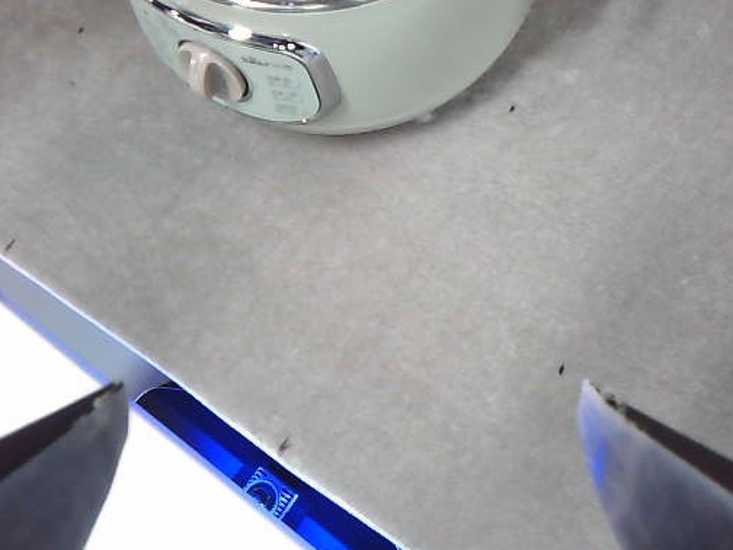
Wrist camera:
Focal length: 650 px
(1) Along the viewing direction, how far away is the surface at <252, 319>? I need it in cm. A rough figure will do. Just the number.
Solution: 40
(2) Along the viewing direction, how far away is the surface at <86, 136>? I need it in cm. A rough figure will do. Just the number.
Solution: 44
(3) Along the viewing direction, how far away is the surface at <396, 216>? I need it in cm. A rough figure will do. Just the number.
Solution: 41
(4) Along the viewing direction, how far away is the surface at <218, 214>? I need it in cm. A rough figure will do. Just the number.
Solution: 42
